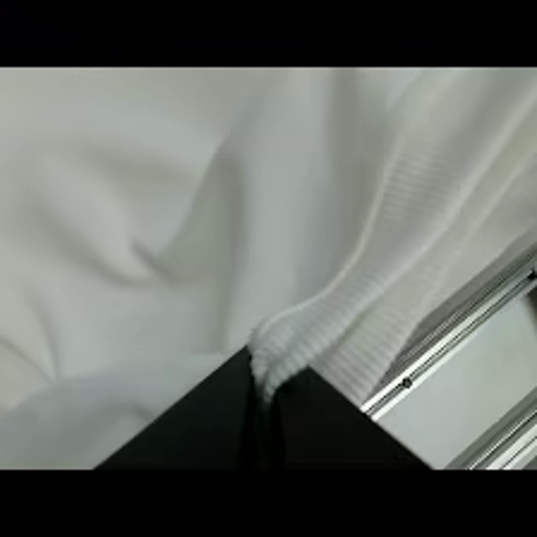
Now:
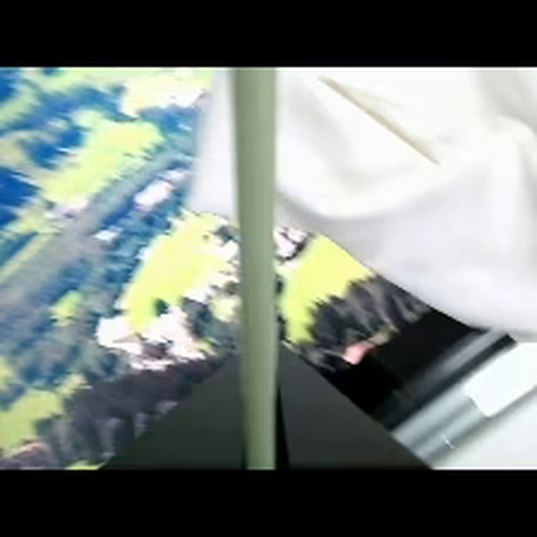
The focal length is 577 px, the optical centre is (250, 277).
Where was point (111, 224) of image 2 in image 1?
out of view
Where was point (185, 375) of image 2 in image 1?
out of view
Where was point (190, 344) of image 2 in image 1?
out of view
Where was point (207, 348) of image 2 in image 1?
out of view
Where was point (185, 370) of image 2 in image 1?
out of view
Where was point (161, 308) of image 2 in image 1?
out of view
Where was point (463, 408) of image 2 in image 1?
out of view
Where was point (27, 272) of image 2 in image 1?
out of view
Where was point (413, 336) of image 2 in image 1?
out of view
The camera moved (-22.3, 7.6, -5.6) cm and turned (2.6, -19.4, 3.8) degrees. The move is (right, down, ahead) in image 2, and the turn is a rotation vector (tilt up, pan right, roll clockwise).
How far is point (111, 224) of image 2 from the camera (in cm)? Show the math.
Same point in image 1: out of view, so can't triangulate
Depth ≈ 41.2 cm
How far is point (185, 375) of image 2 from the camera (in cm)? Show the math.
Same point in image 1: out of view, so can't triangulate
Depth ≈ 43.0 cm
